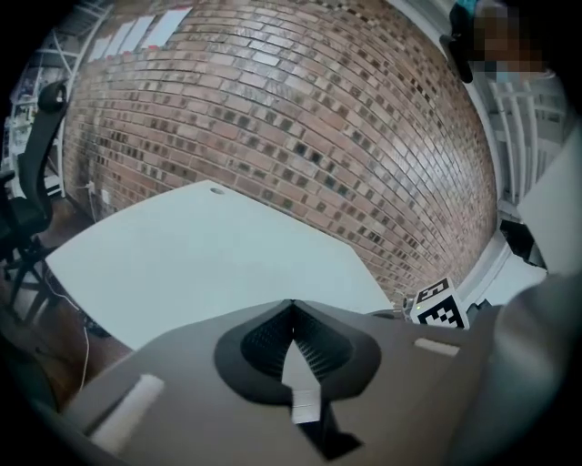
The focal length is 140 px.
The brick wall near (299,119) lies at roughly 18.4in from the camera.
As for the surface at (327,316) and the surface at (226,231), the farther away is the surface at (226,231).
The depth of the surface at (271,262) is 12.2in.
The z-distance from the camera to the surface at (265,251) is 13.0in.
